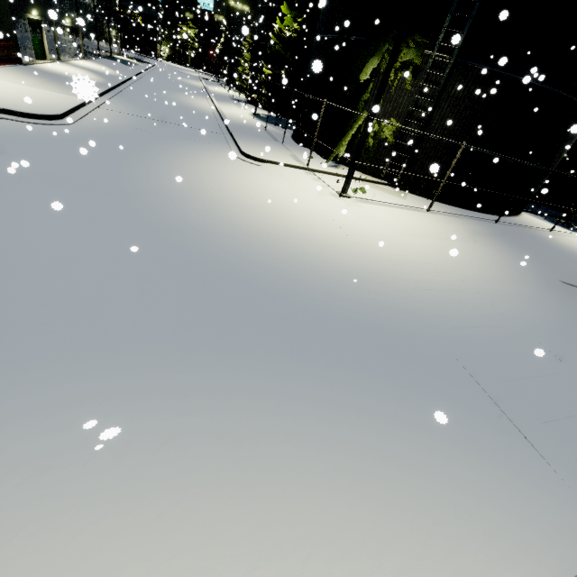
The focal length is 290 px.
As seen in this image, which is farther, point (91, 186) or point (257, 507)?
point (91, 186)

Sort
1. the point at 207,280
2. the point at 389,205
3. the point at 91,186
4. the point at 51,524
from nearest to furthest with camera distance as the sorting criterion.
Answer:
the point at 51,524
the point at 207,280
the point at 91,186
the point at 389,205

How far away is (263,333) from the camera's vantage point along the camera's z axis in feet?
16.1

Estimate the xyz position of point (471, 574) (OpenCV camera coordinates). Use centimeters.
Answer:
(185, 290, 292)

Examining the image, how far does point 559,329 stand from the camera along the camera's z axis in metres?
7.75

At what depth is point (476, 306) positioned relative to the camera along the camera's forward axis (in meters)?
7.61

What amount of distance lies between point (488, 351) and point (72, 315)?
7.71 metres

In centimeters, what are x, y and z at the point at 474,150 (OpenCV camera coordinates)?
(963, -716, 1492)

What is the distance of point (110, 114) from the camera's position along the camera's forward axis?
48.4 ft

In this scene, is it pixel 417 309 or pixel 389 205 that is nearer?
pixel 417 309

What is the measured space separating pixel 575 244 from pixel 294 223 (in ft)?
60.4

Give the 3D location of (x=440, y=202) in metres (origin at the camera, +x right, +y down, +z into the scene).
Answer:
(8.71, -4.94, 16.55)

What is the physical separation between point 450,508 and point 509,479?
1172mm

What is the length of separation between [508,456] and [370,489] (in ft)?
7.71

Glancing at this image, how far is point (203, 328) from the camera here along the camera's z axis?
15.3ft

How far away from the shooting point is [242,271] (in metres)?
6.26

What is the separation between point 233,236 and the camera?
7.45 m

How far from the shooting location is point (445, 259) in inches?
389

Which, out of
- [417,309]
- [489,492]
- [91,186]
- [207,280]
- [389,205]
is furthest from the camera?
[389,205]

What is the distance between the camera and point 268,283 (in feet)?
20.1

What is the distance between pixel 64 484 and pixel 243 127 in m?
23.3

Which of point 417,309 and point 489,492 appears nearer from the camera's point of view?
point 489,492

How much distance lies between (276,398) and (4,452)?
2.83 m
